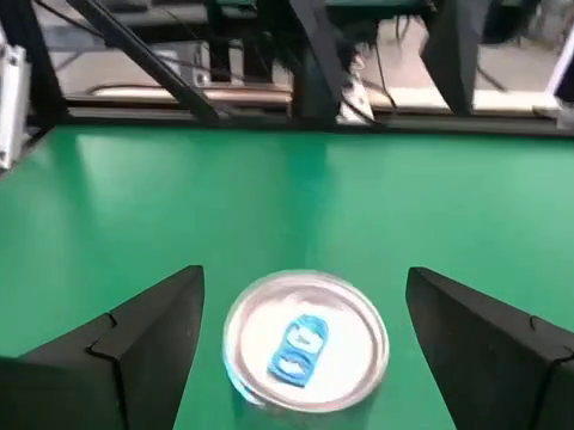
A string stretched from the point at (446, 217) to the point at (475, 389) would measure 13.5 inches.
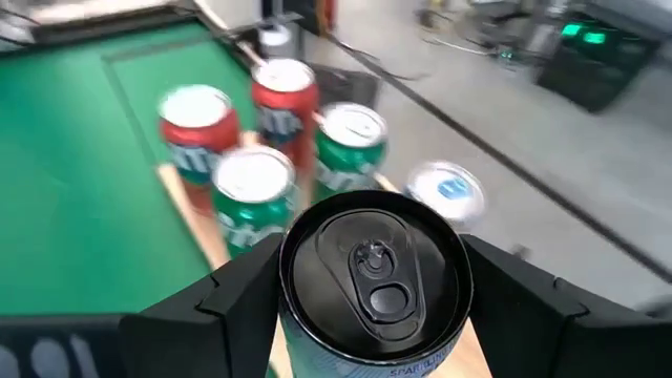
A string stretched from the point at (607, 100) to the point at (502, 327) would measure 108.6 inches.
